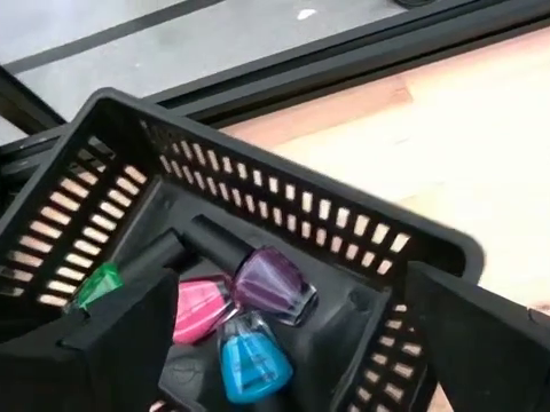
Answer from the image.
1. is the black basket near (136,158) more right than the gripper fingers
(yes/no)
no
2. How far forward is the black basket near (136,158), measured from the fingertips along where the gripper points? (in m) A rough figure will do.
~0.08 meters
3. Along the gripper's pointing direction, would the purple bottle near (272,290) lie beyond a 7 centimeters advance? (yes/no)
no
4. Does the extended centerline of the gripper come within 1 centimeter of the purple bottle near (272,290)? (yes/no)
no
